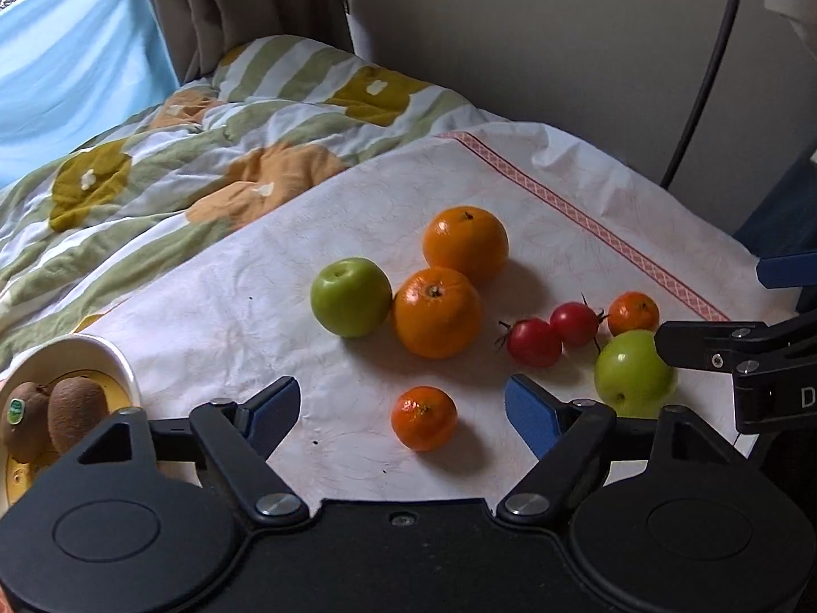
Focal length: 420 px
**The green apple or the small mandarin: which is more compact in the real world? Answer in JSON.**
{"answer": "small mandarin"}

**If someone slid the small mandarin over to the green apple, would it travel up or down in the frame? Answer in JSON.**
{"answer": "up"}

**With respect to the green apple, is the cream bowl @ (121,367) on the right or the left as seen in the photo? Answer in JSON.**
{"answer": "left"}

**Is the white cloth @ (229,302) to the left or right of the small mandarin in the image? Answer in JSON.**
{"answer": "left"}

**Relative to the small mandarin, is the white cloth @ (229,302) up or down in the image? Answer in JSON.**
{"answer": "up"}

